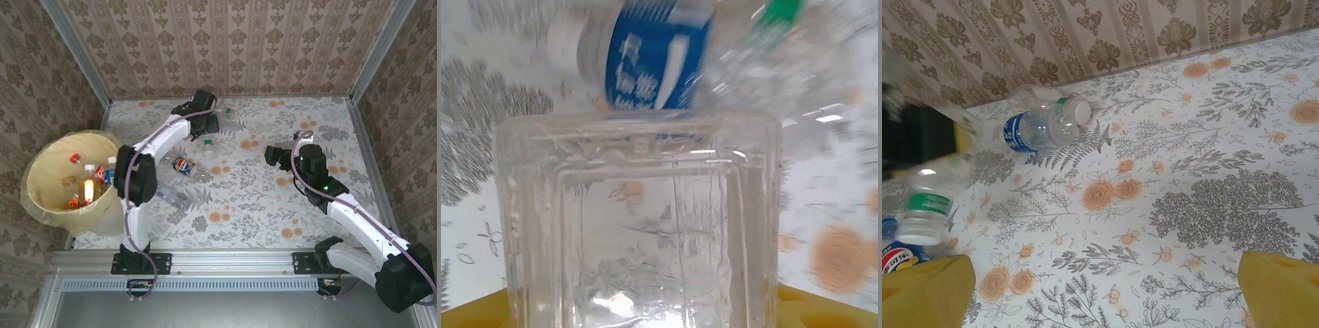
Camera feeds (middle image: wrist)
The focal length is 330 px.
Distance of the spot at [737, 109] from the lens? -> roughly 23.1 cm
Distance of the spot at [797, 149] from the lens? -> roughly 23.6 cm
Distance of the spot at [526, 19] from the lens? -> roughly 21.2 cm
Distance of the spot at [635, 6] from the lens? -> roughly 17.1 cm
